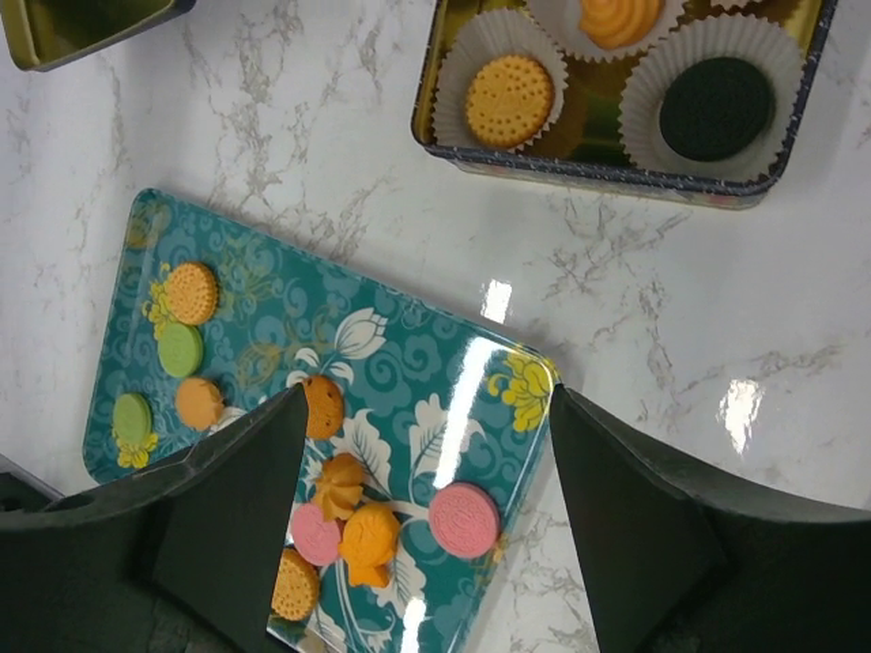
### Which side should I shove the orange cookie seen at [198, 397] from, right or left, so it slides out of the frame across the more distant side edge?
left

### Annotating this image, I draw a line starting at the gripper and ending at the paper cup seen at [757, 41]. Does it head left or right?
right

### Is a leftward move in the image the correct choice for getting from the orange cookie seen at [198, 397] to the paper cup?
no

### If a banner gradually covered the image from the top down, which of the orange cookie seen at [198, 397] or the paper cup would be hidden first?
the paper cup

